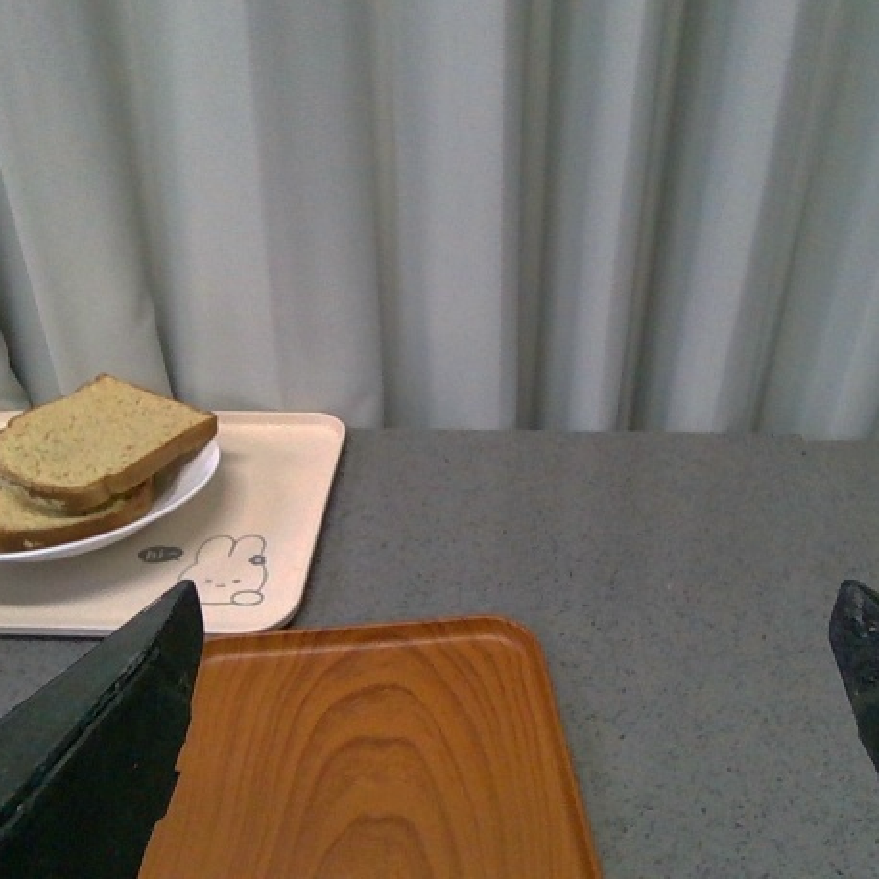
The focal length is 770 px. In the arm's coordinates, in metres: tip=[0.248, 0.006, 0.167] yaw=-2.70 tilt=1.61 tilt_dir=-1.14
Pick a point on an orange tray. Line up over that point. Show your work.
Orange tray: at (396, 749)
Spot straight below the gripper: below the picture
Error right in the picture ~ -0.038 m
Error up in the picture ~ 0.202 m
Picture right, in the arm's axes = (cos(yaw), sin(yaw)) = (cos(-2.70), sin(-2.70)) = (-0.904, -0.427)
Picture up, in the arm's axes = (-sin(yaw), cos(yaw)) = (0.427, -0.904)
Move = error right * picture right + error up * picture up = -0.038 * (-0.904, -0.427) + 0.202 * (0.427, -0.904) = (0.121, -0.166) m
New position = tip + move = (0.248, 0.006) + (0.121, -0.166) = (0.369, -0.160) m
Distance to move = sqrt(0.121**2 + (-0.166)**2) = 0.205 m
Lined up already (within 0.02 m)? 0.205 >= 0.02, so no
